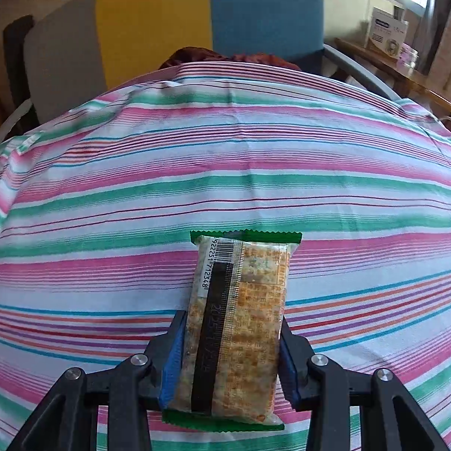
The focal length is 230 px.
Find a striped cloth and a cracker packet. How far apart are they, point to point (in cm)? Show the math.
Striped cloth: pixel (409, 276), depth ≈ 12.7 cm
Cracker packet: pixel (230, 360), depth ≈ 9.2 cm
Gap across the image ≈ 13.5 cm
Depth gap = 12.7 - 9.2 = 3.5 cm
Distance = √(gap across the image² + depth gap²) = √(13.5² + 3.5²) = 13.9 cm
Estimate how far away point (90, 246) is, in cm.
14.1
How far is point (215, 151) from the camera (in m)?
0.178
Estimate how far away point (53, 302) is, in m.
0.121
